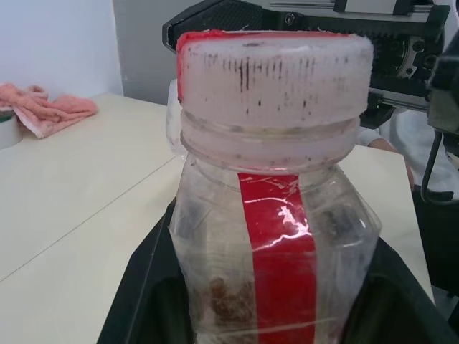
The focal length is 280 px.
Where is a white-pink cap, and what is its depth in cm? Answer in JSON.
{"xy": [273, 100], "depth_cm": 5.4}
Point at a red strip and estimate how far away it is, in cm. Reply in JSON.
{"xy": [280, 233], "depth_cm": 5.6}
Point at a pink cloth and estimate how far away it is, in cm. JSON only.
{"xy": [45, 117], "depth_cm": 52.6}
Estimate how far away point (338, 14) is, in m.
0.10
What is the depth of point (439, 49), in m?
0.10
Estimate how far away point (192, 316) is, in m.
0.06
